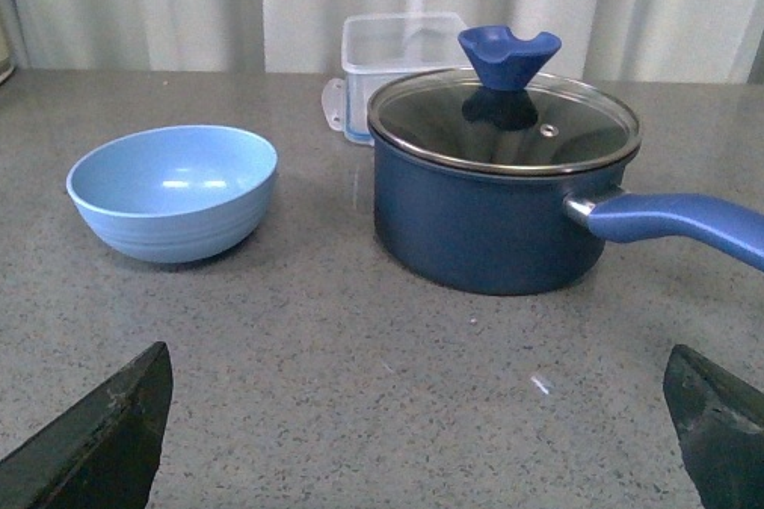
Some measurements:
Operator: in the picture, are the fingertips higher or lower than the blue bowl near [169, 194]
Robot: lower
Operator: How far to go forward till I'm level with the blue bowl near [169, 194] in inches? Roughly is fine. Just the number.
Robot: 13
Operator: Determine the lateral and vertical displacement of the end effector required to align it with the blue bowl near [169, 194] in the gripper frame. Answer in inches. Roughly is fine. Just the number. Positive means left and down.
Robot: (6, 5)
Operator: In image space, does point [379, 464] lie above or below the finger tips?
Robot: below
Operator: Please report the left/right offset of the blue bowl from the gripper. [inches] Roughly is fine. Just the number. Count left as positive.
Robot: 6
